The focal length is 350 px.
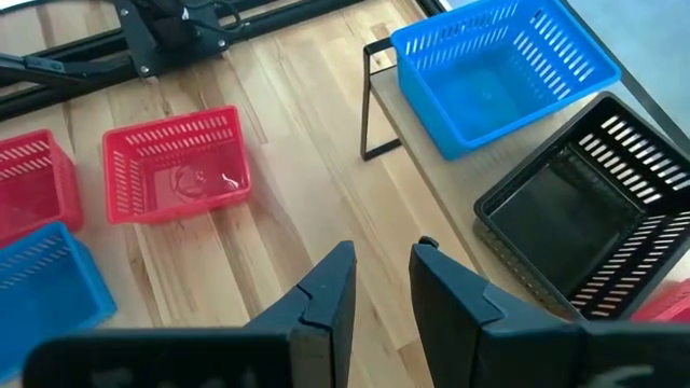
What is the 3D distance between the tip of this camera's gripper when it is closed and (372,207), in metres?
0.331

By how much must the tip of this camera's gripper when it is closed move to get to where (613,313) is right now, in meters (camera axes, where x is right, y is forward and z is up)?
(0.159, 0.112, -0.057)

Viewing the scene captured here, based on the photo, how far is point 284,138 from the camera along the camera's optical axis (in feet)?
1.524

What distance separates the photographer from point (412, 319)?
398 mm

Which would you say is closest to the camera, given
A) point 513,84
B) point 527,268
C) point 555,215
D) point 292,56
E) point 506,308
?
point 506,308

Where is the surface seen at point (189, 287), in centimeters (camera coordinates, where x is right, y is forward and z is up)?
(-18.3, 39.4, -10.4)

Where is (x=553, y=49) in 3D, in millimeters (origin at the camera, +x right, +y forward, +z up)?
(182, 308, 131)

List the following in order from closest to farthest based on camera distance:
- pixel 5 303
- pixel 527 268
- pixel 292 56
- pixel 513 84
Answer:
pixel 527 268 → pixel 513 84 → pixel 5 303 → pixel 292 56

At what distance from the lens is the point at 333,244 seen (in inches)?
16.59

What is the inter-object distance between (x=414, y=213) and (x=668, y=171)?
24.4 centimetres

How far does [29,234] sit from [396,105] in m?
0.399

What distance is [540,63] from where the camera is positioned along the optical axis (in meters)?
0.322

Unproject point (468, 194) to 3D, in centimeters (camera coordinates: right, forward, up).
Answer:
(9.9, 29.3, 0.1)

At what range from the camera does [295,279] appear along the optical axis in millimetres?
405

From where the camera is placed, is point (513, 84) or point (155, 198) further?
point (155, 198)

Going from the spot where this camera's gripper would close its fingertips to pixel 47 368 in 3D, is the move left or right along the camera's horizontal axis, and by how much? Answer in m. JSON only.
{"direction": "left", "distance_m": 0.041}

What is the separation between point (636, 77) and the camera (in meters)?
1.641

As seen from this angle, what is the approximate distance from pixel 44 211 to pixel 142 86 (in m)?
0.199

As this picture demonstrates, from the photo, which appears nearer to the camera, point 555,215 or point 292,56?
point 555,215

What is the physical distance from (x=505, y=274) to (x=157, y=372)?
279 mm

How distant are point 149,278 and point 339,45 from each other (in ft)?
1.323

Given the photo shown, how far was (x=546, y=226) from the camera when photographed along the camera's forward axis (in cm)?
28.7

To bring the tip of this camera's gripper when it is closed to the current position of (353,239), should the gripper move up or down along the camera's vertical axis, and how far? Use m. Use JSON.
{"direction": "down", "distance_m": 0.035}

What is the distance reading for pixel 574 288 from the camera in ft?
0.889

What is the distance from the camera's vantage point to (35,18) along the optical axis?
504mm

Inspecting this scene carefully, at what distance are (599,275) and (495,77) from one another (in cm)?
19.3

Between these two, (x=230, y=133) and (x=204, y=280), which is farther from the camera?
(x=230, y=133)
